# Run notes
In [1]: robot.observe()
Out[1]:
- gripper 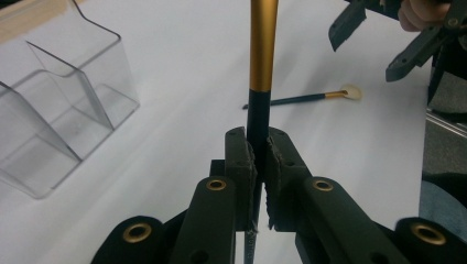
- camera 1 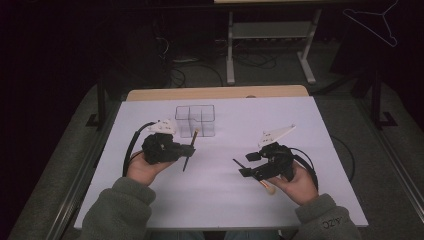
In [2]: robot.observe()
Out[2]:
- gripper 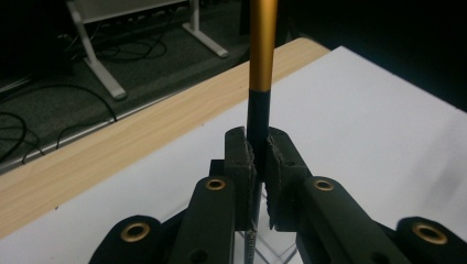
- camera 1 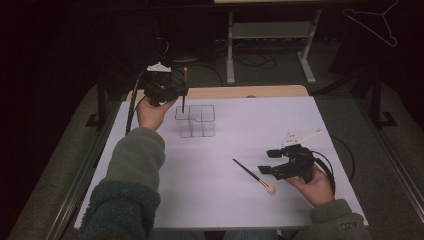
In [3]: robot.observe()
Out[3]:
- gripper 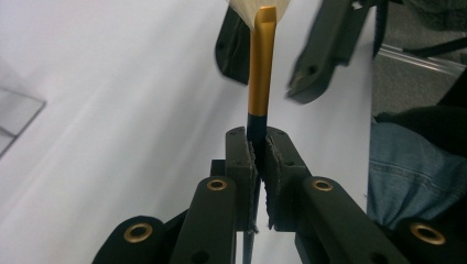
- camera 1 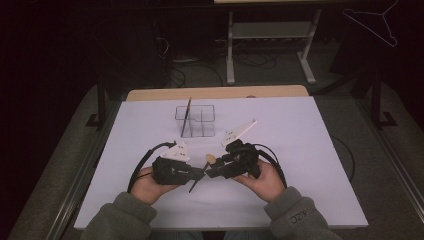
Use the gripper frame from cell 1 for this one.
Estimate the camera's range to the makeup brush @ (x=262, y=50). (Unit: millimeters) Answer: approx. 80 millimeters
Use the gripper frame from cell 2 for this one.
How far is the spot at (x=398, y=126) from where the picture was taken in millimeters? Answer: approx. 396 millimeters
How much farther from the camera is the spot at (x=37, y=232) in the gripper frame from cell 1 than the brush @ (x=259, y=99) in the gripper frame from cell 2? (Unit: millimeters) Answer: 99 millimeters
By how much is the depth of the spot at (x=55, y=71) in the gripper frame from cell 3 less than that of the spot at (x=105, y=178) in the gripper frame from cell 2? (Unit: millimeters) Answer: 62 millimeters
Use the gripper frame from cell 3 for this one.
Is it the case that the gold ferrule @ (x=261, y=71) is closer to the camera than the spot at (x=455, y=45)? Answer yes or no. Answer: yes
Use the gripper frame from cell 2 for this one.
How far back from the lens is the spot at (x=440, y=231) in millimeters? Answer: approx. 55 millimeters
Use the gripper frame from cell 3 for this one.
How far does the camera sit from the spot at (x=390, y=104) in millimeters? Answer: approx. 1093 millimeters
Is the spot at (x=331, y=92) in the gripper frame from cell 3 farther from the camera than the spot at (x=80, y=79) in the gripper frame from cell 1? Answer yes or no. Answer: yes
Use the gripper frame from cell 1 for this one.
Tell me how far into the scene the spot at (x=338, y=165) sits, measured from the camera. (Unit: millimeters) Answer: approx. 255 millimeters
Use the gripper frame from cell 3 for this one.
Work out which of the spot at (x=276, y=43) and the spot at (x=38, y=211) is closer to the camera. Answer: the spot at (x=38, y=211)
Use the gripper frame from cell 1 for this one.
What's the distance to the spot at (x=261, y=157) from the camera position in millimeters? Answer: approx. 98 millimeters
